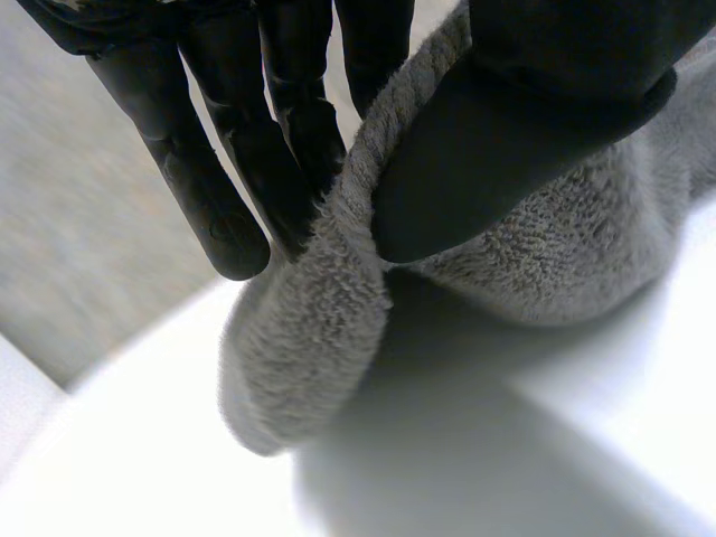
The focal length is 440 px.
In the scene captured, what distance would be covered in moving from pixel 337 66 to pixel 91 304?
499 mm

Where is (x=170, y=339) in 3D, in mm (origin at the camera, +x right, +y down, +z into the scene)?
(-237, 85, 551)

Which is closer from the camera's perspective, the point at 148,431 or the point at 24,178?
the point at 148,431

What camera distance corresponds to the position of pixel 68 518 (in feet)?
0.966

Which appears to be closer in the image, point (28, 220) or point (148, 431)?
point (148, 431)

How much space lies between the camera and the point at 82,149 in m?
0.578

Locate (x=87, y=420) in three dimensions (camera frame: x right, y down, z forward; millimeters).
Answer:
(-289, 158, 464)

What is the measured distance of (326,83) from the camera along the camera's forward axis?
2.145 ft

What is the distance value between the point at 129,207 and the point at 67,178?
81 millimetres

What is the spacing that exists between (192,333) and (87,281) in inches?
8.64

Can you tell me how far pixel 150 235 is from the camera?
2.052 ft

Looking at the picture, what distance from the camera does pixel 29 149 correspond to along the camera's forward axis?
56.1cm

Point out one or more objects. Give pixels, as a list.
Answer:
- towel [313,335]

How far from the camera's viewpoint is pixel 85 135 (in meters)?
0.576

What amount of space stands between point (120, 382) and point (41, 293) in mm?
199

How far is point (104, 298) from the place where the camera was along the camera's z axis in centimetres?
62.5

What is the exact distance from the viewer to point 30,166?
56.6 cm
